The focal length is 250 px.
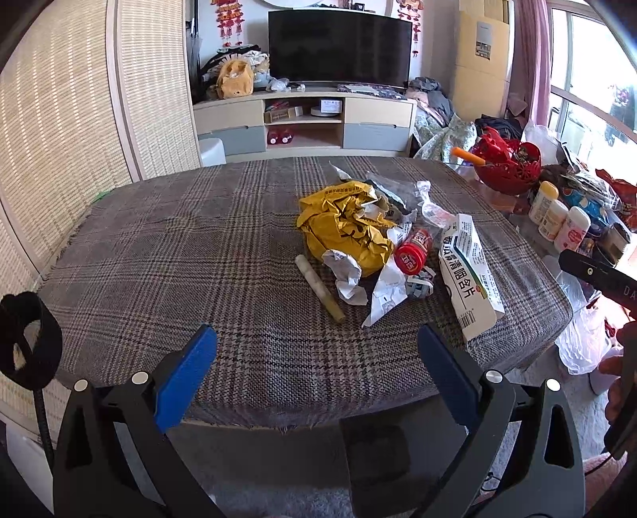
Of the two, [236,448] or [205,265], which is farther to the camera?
[236,448]

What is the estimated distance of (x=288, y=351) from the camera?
8.62 inches

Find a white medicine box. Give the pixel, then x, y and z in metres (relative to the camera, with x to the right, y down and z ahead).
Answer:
(470,275), at (0.162, 0.020, 0.226)

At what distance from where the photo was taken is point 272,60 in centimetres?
132.7

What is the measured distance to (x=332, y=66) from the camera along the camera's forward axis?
140.2 cm

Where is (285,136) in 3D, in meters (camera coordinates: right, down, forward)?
(-0.227, -0.822, 1.520)

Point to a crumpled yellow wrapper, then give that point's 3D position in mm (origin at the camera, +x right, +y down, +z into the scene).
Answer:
[341,226], at (22, -29, 239)

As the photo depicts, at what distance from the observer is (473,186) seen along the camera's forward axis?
19.76 inches

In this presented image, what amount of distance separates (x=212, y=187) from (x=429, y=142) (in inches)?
57.38

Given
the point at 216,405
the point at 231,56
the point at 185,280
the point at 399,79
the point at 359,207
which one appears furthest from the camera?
the point at 399,79

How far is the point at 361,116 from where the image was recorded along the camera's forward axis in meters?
1.356

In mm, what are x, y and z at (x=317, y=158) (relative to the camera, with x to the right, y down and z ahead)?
(-2, -237, 560)

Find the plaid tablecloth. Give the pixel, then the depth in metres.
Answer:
[178,255], 0.312 metres

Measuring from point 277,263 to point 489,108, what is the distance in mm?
1977

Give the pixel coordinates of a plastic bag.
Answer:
(580,339)

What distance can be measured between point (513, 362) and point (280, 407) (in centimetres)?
34.1

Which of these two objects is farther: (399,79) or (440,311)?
(399,79)

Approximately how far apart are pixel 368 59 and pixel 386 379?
78.38 inches

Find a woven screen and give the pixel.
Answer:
(60,120)

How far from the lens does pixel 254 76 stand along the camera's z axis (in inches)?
51.16

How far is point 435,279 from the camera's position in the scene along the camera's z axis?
11.16 inches

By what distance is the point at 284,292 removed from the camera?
27.0 centimetres

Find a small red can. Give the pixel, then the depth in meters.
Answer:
[413,249], 0.250 meters
